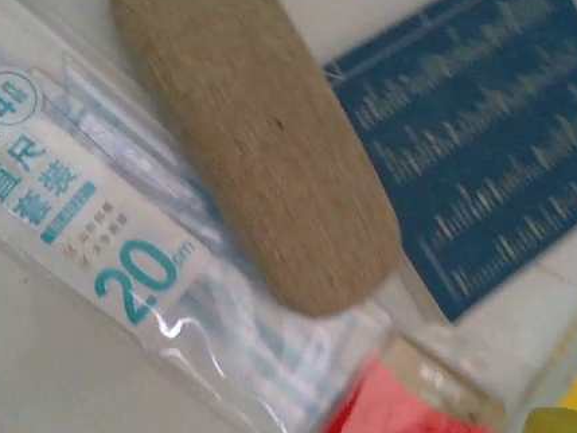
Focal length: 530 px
Prompt: What depth does the camera see the point at x=447, y=148 at (cm)? Number only.
Response: 24.5

Prompt: Distance of the point at x=447, y=389 from camera < 10 cm?
Response: Nope

Prompt: closer to camera: the point at x=484, y=148 or the point at x=106, y=268?
Response: point at x=106, y=268

